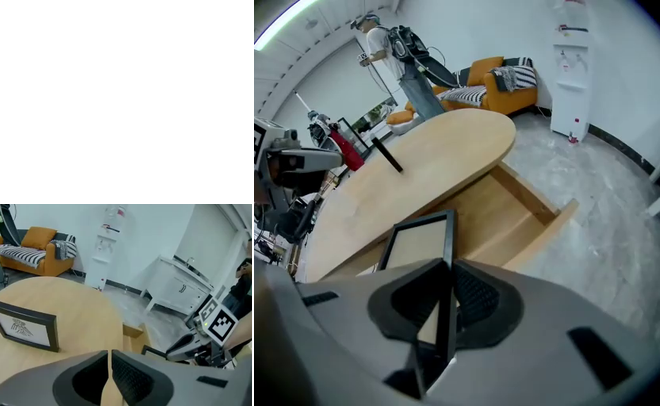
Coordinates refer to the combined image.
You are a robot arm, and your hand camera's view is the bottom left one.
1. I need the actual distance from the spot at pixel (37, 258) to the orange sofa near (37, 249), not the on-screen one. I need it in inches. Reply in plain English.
The spot at pixel (37, 258) and the orange sofa near (37, 249) are 15.4 inches apart.
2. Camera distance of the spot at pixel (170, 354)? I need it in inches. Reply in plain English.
From where the picture was taken, the spot at pixel (170, 354) is about 9.6 inches away.
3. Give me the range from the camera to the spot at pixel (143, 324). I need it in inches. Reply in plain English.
From the viewpoint of this photo, the spot at pixel (143, 324) is 19.6 inches away.
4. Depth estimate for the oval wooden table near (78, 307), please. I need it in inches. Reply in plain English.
Measured from the camera, the oval wooden table near (78, 307) is 12.8 inches away.
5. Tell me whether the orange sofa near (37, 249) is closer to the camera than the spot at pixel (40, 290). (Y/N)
N
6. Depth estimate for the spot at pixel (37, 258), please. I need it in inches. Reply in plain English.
The depth of the spot at pixel (37, 258) is 28.7 inches.
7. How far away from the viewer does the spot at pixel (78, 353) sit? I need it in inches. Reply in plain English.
The spot at pixel (78, 353) sits 7.9 inches from the camera.
